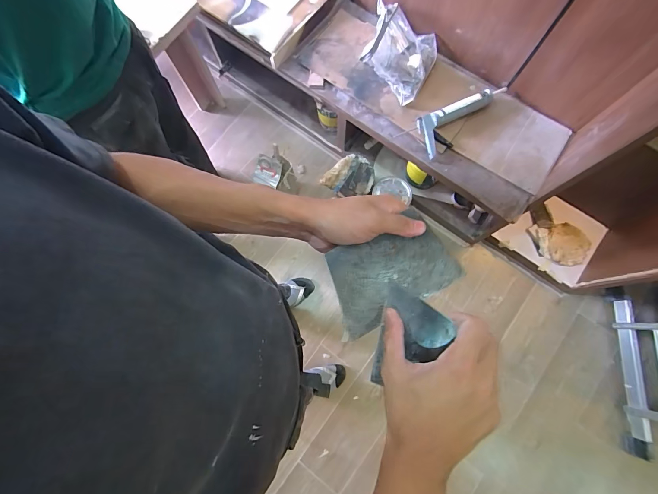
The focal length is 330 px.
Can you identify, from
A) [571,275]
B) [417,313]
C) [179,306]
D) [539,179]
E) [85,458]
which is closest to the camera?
[85,458]

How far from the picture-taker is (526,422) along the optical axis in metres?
1.22

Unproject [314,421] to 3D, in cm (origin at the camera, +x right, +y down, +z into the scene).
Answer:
(-5.8, 70.1, 131.5)

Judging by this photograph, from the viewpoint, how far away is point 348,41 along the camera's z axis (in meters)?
1.24

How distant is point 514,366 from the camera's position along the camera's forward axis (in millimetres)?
1308

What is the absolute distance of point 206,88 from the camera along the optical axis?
4.895 feet

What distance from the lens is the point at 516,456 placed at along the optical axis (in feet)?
4.16

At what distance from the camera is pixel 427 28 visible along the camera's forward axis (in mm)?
1178

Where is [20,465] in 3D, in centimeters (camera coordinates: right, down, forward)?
(-14.1, 10.0, 15.0)

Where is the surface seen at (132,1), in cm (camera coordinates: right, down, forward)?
(-64.2, -80.2, 106.9)

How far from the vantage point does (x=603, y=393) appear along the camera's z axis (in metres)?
1.21

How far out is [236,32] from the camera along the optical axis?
1.18m

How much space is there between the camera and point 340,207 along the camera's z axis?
0.34 m

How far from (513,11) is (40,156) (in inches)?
46.80

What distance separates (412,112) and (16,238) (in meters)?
1.18

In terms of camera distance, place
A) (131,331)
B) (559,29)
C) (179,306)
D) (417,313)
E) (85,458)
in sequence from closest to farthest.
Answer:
(85,458) < (131,331) < (179,306) < (417,313) < (559,29)

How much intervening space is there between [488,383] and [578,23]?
1055mm

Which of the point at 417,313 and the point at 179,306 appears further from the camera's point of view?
the point at 417,313

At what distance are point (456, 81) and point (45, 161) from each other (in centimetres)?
125.9

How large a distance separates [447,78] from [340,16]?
1.558 feet

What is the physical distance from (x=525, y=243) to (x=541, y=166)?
359mm

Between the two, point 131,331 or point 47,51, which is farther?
point 47,51

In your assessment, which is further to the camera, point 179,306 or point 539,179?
point 539,179
